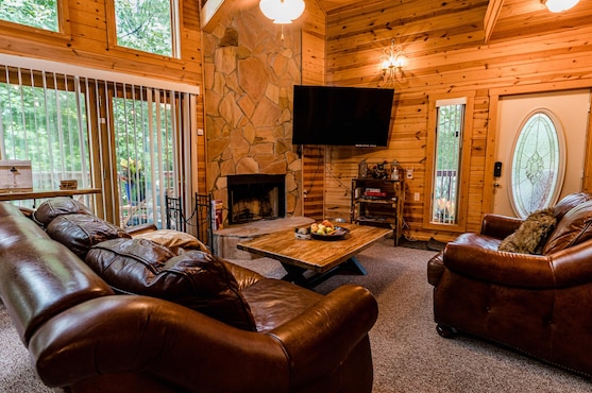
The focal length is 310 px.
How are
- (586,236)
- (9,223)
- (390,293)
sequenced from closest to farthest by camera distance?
(9,223), (586,236), (390,293)

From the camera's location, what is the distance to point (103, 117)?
3489 mm

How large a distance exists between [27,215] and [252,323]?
2.00m

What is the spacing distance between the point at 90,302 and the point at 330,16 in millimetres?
5751

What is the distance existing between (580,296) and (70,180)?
4152 millimetres

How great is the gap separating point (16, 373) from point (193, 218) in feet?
8.38

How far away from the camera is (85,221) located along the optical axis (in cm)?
146

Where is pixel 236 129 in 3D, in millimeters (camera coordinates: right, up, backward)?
(-868, 987, -4518)

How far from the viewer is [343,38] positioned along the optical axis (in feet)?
17.0

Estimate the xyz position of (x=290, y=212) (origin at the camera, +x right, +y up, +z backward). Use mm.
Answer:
(-88, -270, -5142)

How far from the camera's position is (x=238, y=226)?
4437mm

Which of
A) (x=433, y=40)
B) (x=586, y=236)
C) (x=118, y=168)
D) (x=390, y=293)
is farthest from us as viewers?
(x=433, y=40)

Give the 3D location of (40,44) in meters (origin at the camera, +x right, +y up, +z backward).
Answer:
(-2.53, 1.51, -3.07)

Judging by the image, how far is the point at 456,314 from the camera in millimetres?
2082

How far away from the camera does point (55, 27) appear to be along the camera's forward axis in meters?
3.17

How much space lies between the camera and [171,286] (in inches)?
35.0

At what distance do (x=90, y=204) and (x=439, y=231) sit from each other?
4.60 m

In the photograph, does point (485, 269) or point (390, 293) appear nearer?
point (485, 269)

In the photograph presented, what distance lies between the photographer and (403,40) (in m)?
4.69

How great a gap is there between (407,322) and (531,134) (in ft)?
10.5

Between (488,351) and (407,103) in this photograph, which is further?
(407,103)

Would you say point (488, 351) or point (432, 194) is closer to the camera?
point (488, 351)

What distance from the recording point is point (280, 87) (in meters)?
4.89
